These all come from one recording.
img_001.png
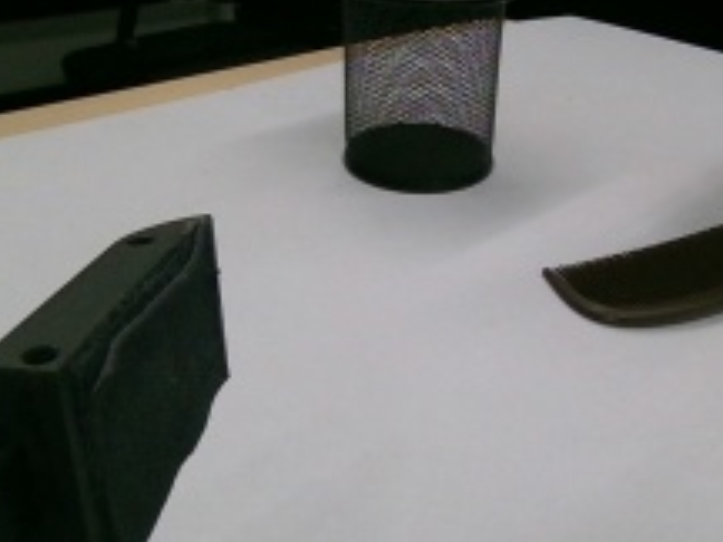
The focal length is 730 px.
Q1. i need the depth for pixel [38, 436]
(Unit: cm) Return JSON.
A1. {"result_cm": 7.4}

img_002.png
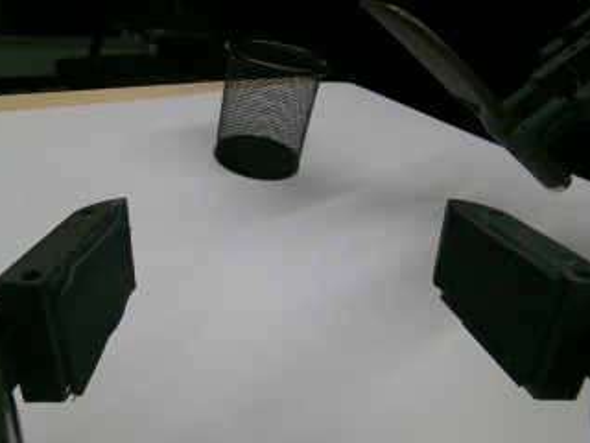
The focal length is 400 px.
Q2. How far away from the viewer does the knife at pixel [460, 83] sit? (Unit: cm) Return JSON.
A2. {"result_cm": 25.3}

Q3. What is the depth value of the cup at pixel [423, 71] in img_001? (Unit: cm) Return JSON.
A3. {"result_cm": 34.0}

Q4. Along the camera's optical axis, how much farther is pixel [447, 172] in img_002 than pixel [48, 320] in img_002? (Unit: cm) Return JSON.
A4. {"result_cm": 40.7}

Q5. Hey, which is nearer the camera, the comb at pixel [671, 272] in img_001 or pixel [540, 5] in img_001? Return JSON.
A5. {"result": "comb at pixel [671, 272] in img_001"}

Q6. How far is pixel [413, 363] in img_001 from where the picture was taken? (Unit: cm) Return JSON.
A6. {"result_cm": 26.1}

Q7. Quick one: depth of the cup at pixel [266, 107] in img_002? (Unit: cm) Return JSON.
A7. {"result_cm": 32.1}

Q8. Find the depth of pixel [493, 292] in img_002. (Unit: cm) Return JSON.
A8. {"result_cm": 9.0}

